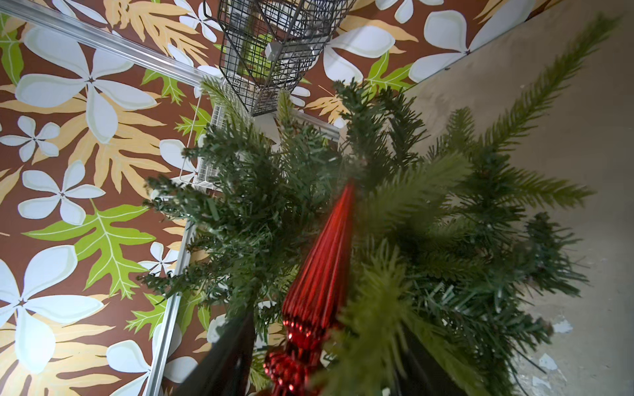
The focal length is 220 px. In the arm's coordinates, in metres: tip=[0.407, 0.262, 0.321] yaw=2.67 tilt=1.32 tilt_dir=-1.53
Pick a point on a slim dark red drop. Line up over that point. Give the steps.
Slim dark red drop: pixel (322, 274)
Going straight down, the gripper lands at: (317, 324)
Gap right in the picture ~ 0.005 m
Gap up in the picture ~ 0.018 m
Picture right, in the arm's axes = (cos(yaw), sin(yaw)) = (cos(2.67), sin(2.67)) = (-0.891, 0.454)
Picture up, in the arm's axes = (-sin(yaw), cos(yaw)) = (-0.454, -0.891)
Move = gap right * picture right + gap up * picture up = 0.005 * (-0.891, 0.454) + 0.018 * (-0.454, -0.891) = (-0.013, -0.014) m
Target = tip + move = (0.407, 0.262) + (-0.013, -0.014) = (0.394, 0.248) m
Distance to move = sqrt((-0.013)**2 + (-0.014)**2) = 0.019 m
Lined up already (within 0.02 m)? 0.019 < 0.02, so yes
